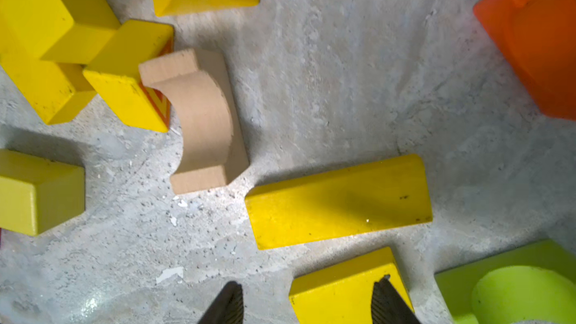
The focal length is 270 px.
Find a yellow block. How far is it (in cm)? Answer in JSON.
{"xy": [368, 197], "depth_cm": 13.4}
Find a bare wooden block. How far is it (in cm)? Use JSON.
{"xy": [189, 75], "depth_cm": 12.4}
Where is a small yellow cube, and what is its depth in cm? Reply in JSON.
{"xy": [56, 11], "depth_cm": 12.4}
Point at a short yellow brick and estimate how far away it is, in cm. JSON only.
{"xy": [13, 190], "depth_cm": 14.2}
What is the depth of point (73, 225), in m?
0.18
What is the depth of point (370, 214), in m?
0.14
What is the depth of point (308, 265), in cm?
16.2
